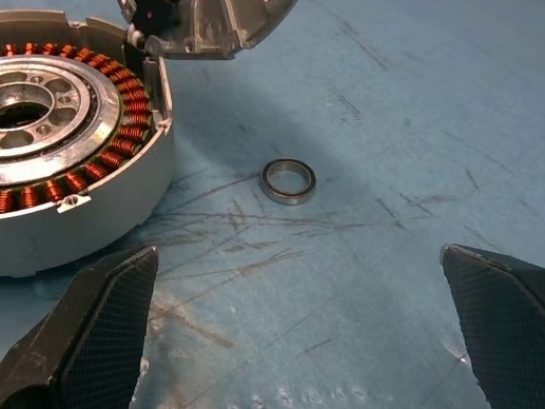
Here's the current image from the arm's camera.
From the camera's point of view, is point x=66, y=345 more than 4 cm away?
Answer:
Yes.
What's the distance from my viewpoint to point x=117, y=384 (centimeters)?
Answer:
7.2 cm.
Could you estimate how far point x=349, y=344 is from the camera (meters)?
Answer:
0.124 m.
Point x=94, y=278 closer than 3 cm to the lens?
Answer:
No.
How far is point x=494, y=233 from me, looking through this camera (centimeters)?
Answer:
16.1 cm.
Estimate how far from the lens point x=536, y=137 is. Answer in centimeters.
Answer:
20.3 cm.
